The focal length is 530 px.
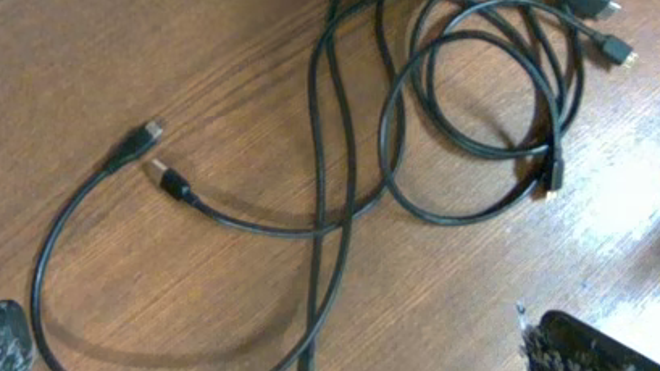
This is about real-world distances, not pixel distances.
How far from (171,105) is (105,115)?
45mm

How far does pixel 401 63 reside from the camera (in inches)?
14.88

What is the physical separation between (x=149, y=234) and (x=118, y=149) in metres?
0.061

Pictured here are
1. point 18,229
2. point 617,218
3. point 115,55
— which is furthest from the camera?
point 617,218

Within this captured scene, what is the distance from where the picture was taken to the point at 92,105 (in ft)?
1.126

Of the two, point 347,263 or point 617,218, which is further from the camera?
point 617,218

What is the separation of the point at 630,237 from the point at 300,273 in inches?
8.91

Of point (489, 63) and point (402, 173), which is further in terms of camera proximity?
point (489, 63)

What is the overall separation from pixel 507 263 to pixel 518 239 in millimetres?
18

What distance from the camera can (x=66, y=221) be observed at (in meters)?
0.327

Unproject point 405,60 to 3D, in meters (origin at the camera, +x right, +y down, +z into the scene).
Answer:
(0.054, -0.091, 0.379)

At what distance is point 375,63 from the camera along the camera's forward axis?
37.5cm

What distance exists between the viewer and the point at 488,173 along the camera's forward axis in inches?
14.56

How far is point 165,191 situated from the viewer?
33.8cm

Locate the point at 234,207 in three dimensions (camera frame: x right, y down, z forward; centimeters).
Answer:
(-6.3, 1.4, 34.3)

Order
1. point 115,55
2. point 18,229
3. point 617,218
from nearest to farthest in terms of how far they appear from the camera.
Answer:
point 18,229 → point 115,55 → point 617,218

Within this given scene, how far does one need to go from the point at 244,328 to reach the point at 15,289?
14.4 cm

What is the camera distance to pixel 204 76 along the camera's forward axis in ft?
1.171

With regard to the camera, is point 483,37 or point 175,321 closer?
point 175,321

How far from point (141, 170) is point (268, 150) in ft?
0.280

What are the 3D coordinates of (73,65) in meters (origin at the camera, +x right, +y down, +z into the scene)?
(-0.178, -0.083, 0.347)

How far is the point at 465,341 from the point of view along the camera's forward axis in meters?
0.346

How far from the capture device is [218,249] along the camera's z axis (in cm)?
33.6
